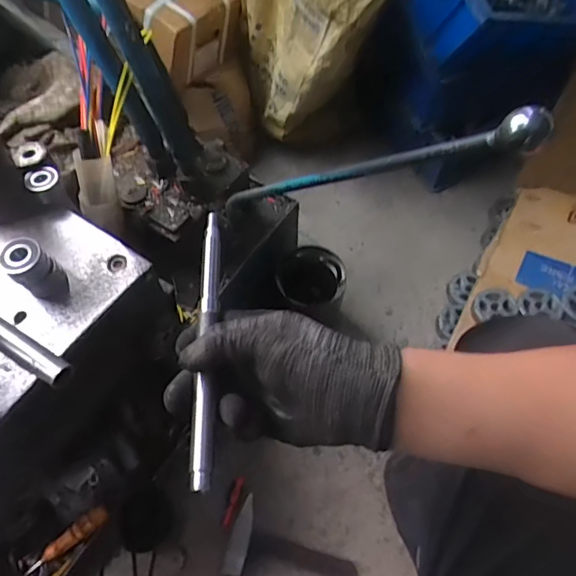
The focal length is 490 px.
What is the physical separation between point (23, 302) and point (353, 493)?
0.59 meters

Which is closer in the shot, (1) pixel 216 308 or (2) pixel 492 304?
(1) pixel 216 308

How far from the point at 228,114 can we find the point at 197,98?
87 mm

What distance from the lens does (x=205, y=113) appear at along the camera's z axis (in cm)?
103.8

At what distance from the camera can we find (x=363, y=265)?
104.0 centimetres

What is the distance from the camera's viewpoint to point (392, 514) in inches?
31.25

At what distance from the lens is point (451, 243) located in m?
1.05

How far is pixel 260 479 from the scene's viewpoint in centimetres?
79.2

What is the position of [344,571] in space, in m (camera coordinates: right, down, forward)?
(0.086, 0.436, 0.757)

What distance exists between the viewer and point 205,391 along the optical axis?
33.5cm

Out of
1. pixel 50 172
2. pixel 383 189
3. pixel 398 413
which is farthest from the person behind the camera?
pixel 383 189

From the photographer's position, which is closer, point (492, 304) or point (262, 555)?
point (262, 555)

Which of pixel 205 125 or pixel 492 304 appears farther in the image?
pixel 205 125

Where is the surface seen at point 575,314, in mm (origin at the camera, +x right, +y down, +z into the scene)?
(527, 49, 901)

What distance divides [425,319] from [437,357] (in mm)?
671

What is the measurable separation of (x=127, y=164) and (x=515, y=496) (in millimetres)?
621

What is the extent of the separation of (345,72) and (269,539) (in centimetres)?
82.5

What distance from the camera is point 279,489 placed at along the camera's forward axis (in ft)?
2.58

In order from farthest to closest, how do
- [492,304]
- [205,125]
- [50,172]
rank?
[205,125]
[492,304]
[50,172]

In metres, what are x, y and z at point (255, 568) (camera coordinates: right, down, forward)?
(-0.050, 0.429, 0.751)

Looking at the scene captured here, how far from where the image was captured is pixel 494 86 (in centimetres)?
116.8

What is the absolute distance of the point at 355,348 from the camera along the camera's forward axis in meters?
0.31

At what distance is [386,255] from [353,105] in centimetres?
39.9
